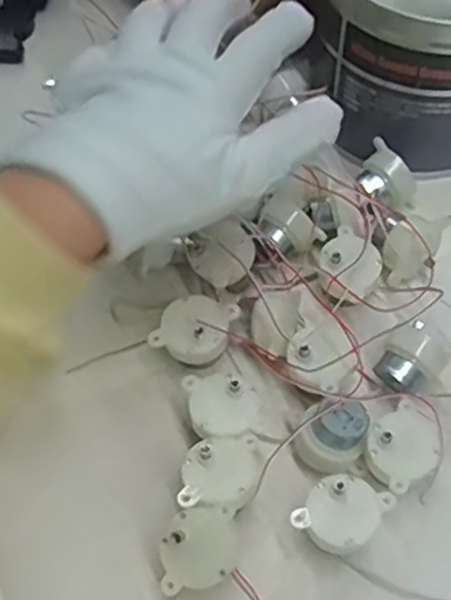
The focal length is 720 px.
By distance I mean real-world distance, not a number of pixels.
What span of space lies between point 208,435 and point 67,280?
0.296 ft

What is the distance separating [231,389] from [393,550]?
4.03 inches

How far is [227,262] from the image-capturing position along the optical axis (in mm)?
365

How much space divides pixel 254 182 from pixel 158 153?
4.4cm

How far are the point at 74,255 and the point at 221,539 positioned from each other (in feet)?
0.416

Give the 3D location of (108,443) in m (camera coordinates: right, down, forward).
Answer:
(-0.055, 0.068, 0.340)

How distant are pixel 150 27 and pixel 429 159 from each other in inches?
6.83

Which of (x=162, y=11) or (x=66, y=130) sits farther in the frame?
(x=162, y=11)

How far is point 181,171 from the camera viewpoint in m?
0.298

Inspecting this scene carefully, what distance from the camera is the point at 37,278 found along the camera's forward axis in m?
0.281

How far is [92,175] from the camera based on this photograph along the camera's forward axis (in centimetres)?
29.2

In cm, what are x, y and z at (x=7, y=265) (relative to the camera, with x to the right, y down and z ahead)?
(-7.9, -1.2, 27.4)

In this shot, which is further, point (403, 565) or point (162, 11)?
point (162, 11)

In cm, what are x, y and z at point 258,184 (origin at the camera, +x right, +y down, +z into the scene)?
(1.5, -4.9, 31.9)

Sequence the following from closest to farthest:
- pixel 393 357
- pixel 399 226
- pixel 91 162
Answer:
pixel 91 162
pixel 393 357
pixel 399 226

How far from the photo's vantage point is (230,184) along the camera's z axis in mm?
310

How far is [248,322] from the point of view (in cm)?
35.3

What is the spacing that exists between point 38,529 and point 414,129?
0.945ft

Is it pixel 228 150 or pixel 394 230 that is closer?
pixel 228 150

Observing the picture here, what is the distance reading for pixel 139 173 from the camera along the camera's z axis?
0.965ft

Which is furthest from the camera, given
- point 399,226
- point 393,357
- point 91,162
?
point 399,226

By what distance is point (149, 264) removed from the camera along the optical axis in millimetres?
381

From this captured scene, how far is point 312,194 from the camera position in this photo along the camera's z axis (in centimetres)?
39.6
